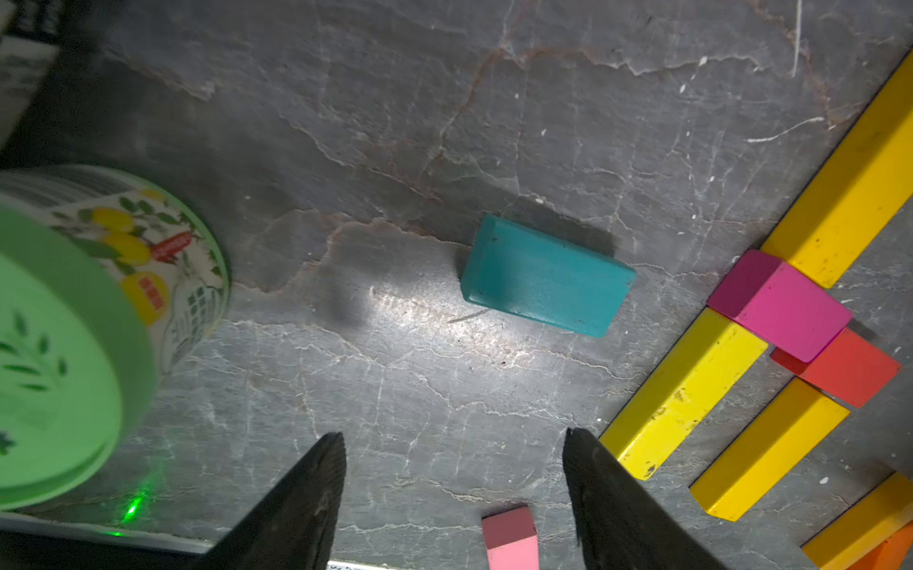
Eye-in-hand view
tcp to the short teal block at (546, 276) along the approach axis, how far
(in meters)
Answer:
0.041 meters.
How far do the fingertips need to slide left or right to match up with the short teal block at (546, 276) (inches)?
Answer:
Right by 1.3 inches.
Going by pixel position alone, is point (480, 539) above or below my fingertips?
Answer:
Below.
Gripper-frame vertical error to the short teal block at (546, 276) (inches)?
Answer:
Up by 1.4 inches.
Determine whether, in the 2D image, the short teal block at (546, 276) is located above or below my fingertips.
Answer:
Above.
